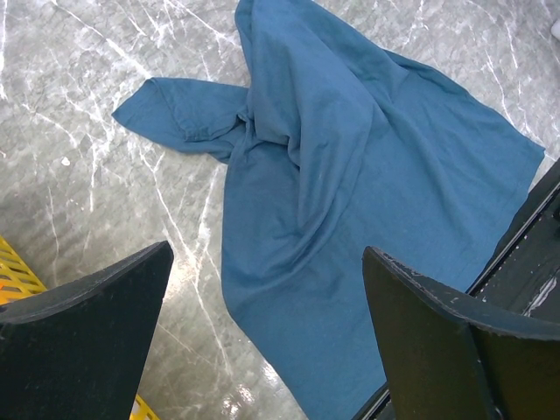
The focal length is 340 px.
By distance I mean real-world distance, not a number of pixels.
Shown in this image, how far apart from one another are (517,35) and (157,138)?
573 mm

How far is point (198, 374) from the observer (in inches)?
14.76

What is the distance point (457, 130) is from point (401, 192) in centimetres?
13.2

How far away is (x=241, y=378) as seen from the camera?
380 mm

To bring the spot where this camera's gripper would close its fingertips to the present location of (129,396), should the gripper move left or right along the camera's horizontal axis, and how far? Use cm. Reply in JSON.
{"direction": "left", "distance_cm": 4.3}

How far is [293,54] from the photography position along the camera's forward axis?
13.65 inches

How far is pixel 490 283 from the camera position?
0.44 meters

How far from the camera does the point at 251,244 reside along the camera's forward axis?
15.97 inches

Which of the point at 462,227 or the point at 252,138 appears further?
the point at 462,227

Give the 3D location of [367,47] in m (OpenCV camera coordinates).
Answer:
(0.114, -0.211, 0.436)

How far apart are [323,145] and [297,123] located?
0.118 ft

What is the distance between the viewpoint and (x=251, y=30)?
1.194 feet

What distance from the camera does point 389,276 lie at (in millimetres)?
112

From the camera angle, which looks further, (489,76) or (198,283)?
(489,76)

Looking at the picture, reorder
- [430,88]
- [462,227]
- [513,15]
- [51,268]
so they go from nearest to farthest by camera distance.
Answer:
1. [51,268]
2. [462,227]
3. [430,88]
4. [513,15]

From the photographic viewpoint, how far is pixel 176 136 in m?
0.42

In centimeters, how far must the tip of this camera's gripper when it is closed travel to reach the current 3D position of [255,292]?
23.5

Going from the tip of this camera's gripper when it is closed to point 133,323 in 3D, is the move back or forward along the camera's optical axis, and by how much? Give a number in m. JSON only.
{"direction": "back", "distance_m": 0.037}

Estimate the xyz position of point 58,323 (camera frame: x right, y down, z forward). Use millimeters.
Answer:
(-49, 25, 75)

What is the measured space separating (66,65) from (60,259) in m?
0.24

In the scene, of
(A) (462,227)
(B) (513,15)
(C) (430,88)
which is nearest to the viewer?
(A) (462,227)

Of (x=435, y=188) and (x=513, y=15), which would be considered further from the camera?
(x=513, y=15)

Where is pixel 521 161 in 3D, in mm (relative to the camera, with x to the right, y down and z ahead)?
(347, -72, 483)

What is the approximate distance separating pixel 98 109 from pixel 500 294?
1.848 ft

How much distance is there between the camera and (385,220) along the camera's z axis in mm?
437

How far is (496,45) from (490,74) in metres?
0.06

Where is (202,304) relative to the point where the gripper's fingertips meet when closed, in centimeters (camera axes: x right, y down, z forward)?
(-8.1, 8.8, 24.1)
